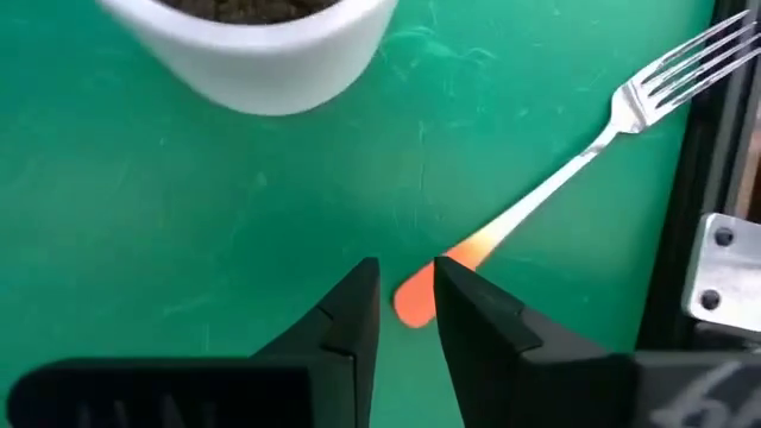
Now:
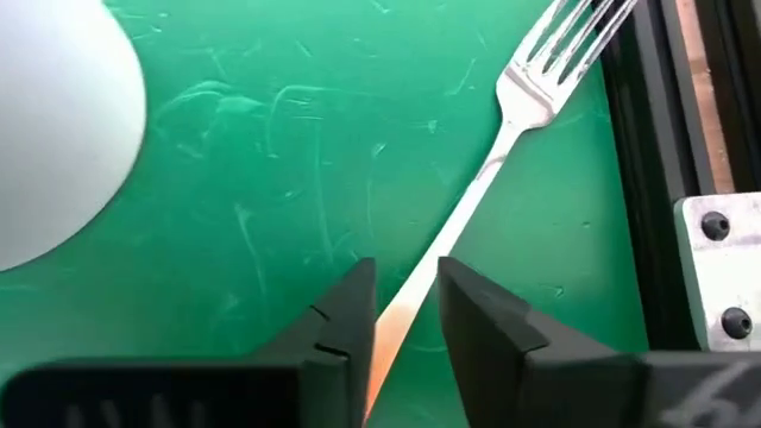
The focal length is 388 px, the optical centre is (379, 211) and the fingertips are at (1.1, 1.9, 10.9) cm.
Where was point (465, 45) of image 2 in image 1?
[604, 57]
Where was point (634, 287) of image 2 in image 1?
[649, 264]
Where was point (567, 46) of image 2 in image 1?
[673, 83]
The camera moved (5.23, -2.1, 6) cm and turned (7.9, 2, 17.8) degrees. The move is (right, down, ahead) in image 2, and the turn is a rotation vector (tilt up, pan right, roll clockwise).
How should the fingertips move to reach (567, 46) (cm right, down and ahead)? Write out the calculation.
In image 1: (673, 83)
Lens distortion: too large to triangulate
Depth ≈ 15.2 cm
Right of the camera = (x - centre x) * depth / focal length = (567 - 379) * 15.2 / 388 = 7.4 cm
Down from the camera = (y - centre y) * depth / focal length = (46 - 211) * 15.2 / 388 = -6.5 cm
From the fingertips = (right, down, depth) - fingertips = (7.4, -6.5, 15.2) - (1.1, 1.9, 10.9) = (6.3, -8.4, 4.3) cm
Between the fingers? no
